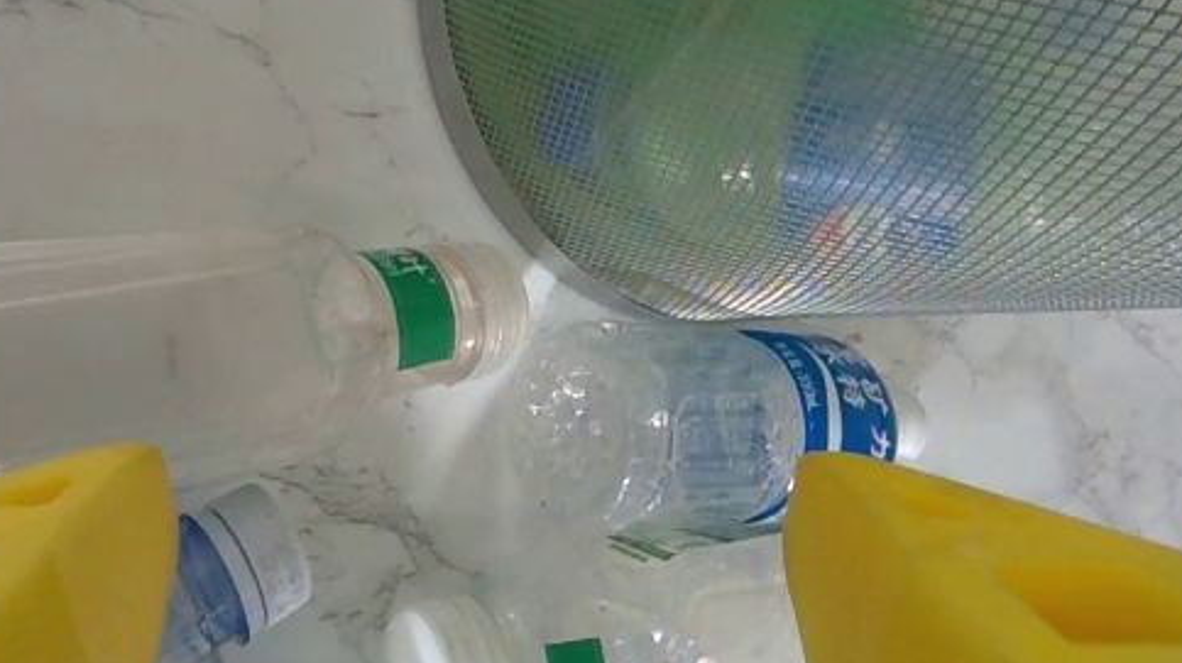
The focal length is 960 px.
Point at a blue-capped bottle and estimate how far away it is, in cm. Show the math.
Location: (652, 424)
Endpoints: (707, 534), (720, 326)
Span in pixels = √((720 − 707)² + (534 − 326)²) = 208 px
Real span ≈ 6.7 cm
Depth = focal length × real span ÷ span in pixels = 960 × 6.7 ÷ 208 = 30.9 cm
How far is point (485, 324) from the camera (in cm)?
26.6
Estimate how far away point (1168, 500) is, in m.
0.536
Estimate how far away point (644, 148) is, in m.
0.251
